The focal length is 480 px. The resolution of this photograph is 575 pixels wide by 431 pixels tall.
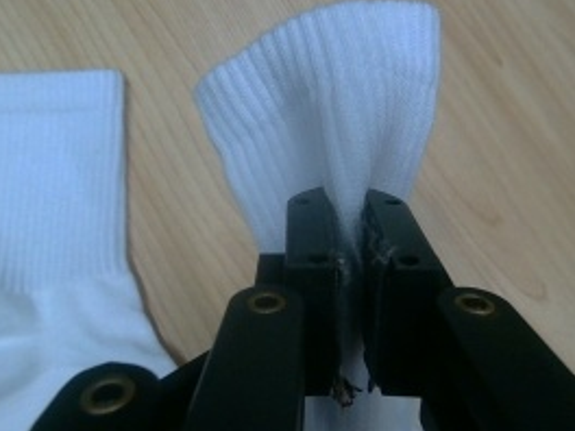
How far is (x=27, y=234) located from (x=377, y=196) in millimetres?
161

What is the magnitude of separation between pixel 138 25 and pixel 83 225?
10.6 cm

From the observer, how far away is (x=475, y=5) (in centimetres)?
27.6

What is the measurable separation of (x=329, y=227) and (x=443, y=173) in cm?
17.1

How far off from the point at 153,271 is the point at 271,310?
147 millimetres

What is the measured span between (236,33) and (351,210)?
0.17m

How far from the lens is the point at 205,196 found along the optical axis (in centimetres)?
21.9

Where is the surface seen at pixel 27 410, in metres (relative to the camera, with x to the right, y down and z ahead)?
(-0.099, 0.074, 0.182)

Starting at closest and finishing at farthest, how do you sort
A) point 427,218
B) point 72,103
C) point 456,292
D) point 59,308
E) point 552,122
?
1. point 456,292
2. point 59,308
3. point 72,103
4. point 427,218
5. point 552,122

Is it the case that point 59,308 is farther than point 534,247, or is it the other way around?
point 534,247

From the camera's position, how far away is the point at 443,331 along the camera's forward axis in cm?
6.9

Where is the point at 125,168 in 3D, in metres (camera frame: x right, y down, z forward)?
(-0.074, -0.021, 0.216)

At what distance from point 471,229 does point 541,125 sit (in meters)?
0.08

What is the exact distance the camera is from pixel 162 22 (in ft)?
0.79

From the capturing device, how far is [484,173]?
247 millimetres

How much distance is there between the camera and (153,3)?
0.793 ft

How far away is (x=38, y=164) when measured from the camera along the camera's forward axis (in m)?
0.21

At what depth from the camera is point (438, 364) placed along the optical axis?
0.07 meters

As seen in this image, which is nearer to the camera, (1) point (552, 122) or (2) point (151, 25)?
(2) point (151, 25)

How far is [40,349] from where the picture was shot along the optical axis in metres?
0.19

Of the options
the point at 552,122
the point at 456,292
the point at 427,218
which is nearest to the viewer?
the point at 456,292

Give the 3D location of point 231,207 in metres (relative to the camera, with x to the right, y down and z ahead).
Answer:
(-0.026, -0.004, 0.220)

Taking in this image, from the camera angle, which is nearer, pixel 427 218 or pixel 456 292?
pixel 456 292
